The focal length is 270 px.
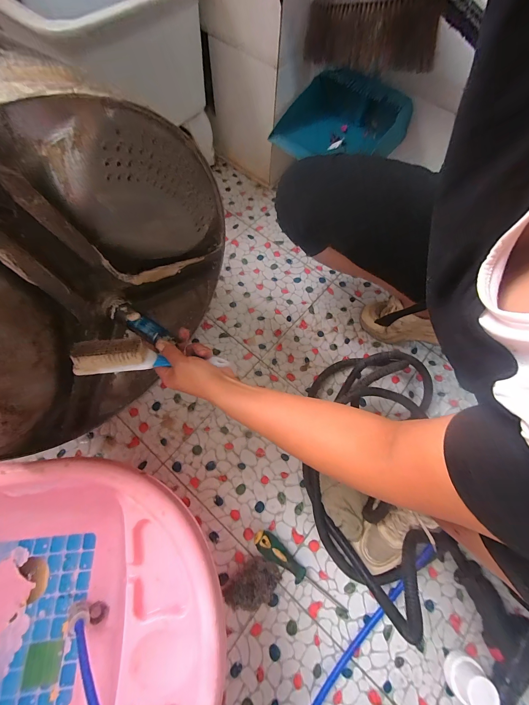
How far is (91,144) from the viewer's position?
239 mm

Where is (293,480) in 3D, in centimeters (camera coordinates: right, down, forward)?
(5.8, 25.6, 53.4)

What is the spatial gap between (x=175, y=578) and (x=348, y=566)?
30.5 cm

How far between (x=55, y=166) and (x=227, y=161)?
0.773 meters

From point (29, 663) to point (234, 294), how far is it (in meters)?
0.695

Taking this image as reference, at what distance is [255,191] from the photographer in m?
0.815

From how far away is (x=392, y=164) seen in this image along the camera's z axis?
0.426 meters

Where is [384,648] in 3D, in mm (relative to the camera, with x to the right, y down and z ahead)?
(193, 477, 431)

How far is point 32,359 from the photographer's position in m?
0.311

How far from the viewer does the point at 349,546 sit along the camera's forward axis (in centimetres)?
45.3

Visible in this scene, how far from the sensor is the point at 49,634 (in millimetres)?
374

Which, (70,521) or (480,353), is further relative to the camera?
(70,521)

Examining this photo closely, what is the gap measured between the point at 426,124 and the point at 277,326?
0.560 metres

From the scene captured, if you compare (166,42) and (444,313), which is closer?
(444,313)

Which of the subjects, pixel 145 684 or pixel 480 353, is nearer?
pixel 480 353

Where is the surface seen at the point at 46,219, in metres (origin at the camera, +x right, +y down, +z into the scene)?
(-0.197, -0.121, 0.242)

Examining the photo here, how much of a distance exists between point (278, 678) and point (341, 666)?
0.329ft

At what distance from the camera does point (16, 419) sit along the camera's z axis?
0.319m

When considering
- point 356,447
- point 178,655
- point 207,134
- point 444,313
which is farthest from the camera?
point 207,134

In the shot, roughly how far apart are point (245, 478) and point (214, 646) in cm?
24.4

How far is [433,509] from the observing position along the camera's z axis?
223 mm

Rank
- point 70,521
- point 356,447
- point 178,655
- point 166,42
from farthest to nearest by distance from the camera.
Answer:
point 166,42
point 70,521
point 178,655
point 356,447

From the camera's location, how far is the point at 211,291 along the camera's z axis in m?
0.581
